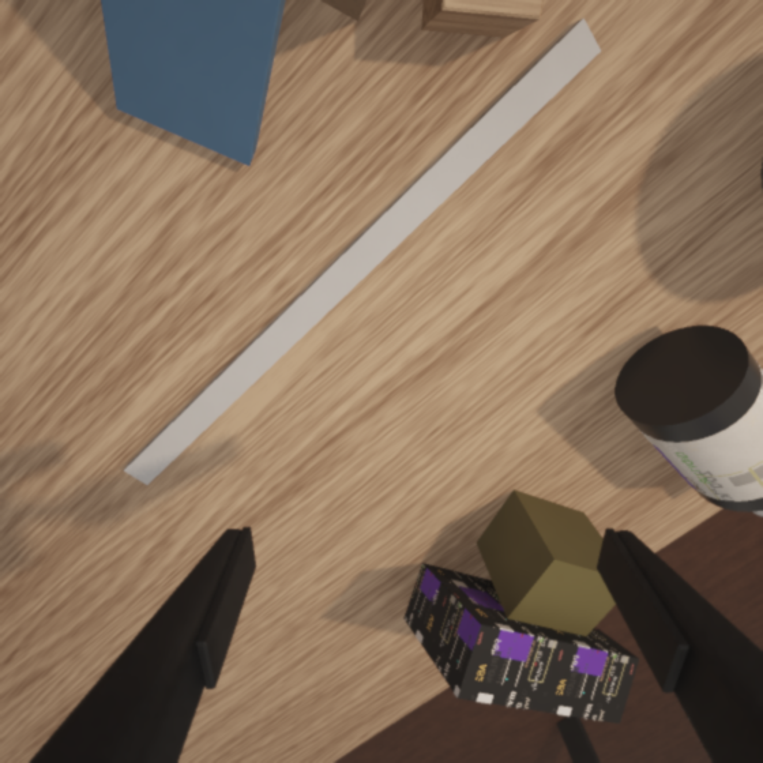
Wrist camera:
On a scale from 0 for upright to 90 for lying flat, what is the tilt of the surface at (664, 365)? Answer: Approx. 0 degrees
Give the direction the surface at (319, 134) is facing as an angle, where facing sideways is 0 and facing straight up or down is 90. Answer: Approx. 90 degrees
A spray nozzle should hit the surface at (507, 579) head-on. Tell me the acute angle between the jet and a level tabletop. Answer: Approx. 0 degrees
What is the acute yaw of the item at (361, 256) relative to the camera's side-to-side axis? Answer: Approx. 42 degrees
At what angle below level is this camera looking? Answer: Approx. 62 degrees
